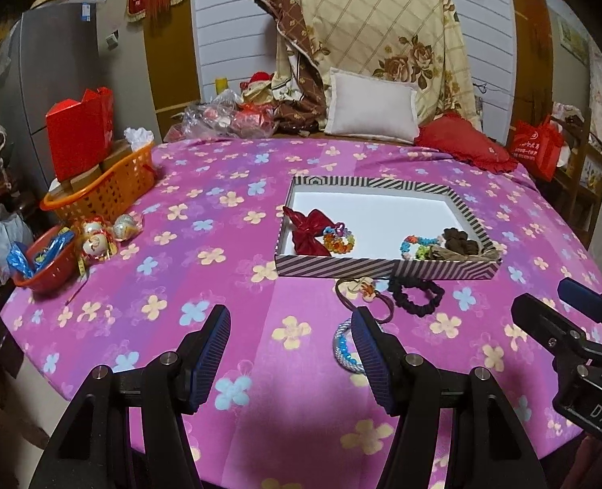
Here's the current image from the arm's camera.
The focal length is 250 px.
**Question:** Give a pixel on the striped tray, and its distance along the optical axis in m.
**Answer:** column 378, row 268, 0.29 m

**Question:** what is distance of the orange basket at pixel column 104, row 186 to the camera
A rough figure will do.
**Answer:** roughly 0.39 m

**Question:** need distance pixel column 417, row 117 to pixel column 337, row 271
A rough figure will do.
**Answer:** roughly 1.04 m

